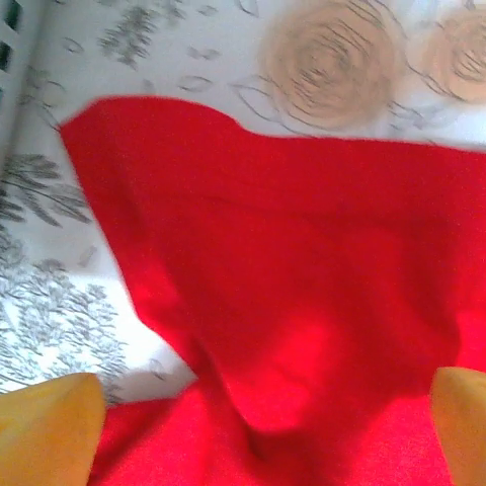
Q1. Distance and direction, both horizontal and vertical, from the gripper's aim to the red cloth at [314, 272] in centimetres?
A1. 1.4 centimeters to the right and 1.5 centimeters up.

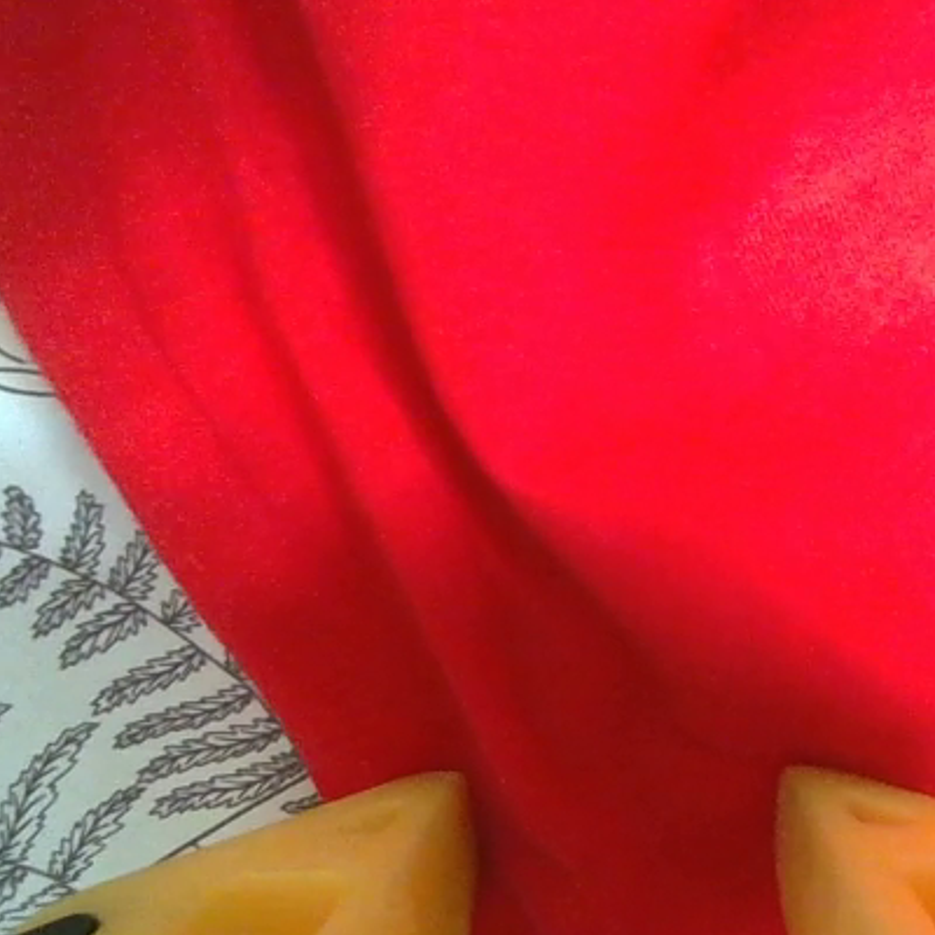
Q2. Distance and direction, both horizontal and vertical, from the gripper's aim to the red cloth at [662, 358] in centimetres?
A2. 0.3 centimeters to the right and 4.4 centimeters up.

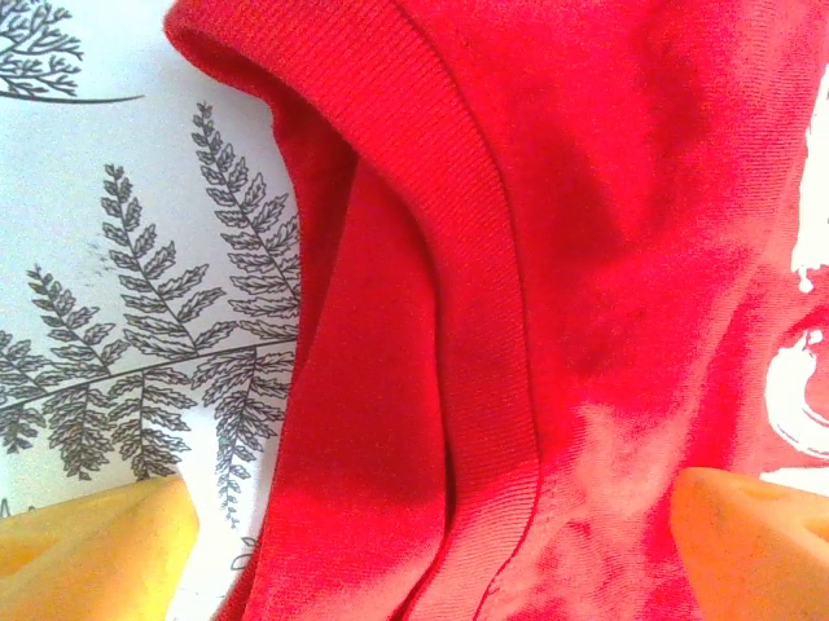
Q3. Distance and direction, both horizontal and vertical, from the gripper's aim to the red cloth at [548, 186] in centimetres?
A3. 2.2 centimeters to the right and 5.2 centimeters up.

